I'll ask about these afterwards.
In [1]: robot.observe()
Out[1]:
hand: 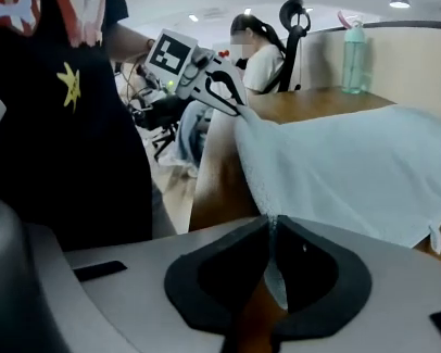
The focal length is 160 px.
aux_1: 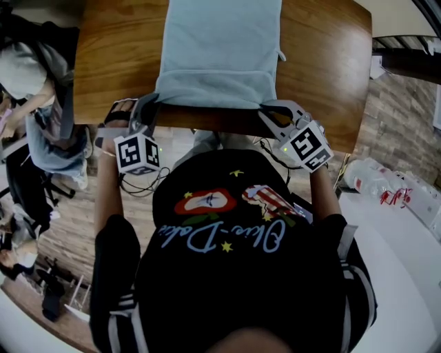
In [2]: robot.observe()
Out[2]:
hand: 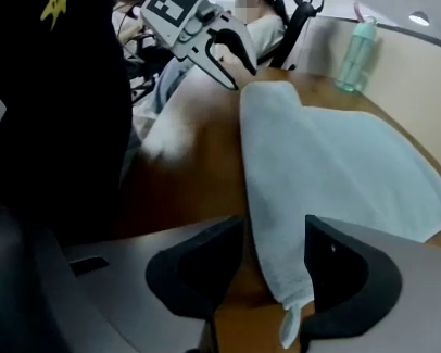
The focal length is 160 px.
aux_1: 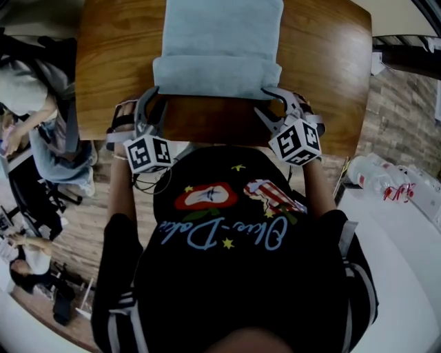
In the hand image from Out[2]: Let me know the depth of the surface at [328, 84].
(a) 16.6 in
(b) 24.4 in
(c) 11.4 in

(a) 16.6 in

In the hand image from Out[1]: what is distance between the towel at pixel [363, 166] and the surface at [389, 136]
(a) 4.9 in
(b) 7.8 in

(a) 4.9 in

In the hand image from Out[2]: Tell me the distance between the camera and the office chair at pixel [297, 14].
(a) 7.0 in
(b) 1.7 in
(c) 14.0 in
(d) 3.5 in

(c) 14.0 in

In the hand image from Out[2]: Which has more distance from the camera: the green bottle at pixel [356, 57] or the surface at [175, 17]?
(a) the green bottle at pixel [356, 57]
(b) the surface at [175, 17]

(a) the green bottle at pixel [356, 57]

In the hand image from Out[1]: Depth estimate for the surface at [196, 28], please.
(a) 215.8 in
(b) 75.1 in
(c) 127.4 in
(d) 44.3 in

(c) 127.4 in

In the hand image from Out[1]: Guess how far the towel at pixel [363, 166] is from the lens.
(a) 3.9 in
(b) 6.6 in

(b) 6.6 in

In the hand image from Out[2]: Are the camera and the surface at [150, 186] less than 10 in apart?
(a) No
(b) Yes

(b) Yes

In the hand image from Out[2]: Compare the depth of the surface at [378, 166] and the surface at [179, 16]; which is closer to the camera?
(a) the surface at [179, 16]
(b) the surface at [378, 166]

(a) the surface at [179, 16]

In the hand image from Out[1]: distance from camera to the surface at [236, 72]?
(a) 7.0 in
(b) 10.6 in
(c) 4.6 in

(b) 10.6 in

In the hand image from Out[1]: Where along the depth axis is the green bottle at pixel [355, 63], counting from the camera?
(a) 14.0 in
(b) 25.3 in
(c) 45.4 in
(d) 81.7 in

(a) 14.0 in

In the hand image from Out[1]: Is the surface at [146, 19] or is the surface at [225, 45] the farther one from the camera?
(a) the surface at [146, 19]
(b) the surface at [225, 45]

(a) the surface at [146, 19]

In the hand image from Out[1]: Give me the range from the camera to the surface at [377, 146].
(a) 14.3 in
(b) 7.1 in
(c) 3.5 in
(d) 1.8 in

(b) 7.1 in

